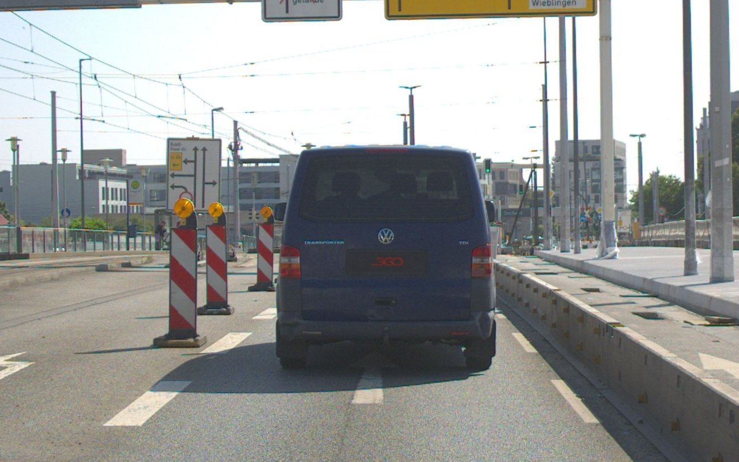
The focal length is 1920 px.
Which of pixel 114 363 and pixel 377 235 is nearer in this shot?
pixel 377 235

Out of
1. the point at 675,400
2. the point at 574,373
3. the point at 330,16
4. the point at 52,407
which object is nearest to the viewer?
the point at 675,400

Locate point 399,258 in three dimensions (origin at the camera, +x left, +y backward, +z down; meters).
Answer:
(-0.24, -15.41, 0.22)

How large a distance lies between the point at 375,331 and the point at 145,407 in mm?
2378

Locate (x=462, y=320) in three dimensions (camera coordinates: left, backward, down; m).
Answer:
(-0.75, -15.40, 0.71)

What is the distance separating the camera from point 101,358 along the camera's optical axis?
702 inches

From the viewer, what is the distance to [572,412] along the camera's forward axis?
530 inches

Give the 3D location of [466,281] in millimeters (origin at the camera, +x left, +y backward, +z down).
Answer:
(-779, -15424, 401)

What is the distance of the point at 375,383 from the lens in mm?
15409

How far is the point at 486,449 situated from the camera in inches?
453

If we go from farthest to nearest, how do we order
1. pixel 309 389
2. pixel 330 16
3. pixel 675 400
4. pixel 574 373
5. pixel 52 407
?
1. pixel 330 16
2. pixel 574 373
3. pixel 309 389
4. pixel 52 407
5. pixel 675 400

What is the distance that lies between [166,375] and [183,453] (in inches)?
192

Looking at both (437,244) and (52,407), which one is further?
(437,244)

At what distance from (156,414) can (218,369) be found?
3470mm

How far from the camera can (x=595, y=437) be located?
11992mm

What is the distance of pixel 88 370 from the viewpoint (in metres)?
16.5

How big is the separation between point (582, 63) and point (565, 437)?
2454 inches

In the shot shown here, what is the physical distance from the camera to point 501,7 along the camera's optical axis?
5247 centimetres

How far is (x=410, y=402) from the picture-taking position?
550 inches

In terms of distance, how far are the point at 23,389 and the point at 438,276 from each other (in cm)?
337

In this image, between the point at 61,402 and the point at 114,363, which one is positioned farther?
the point at 114,363

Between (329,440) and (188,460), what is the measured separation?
3.85 ft

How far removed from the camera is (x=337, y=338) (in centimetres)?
1535
